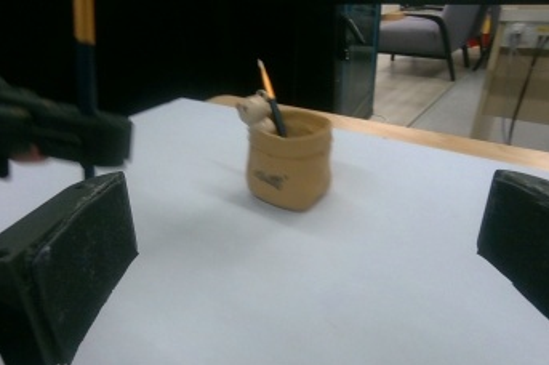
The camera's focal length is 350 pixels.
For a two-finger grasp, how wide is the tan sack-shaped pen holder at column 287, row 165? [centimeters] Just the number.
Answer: 7.5
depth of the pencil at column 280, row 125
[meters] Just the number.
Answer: 0.334
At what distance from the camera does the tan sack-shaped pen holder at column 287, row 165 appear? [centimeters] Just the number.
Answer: 30.7
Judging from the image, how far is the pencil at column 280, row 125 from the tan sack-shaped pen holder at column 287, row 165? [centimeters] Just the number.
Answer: 4.9
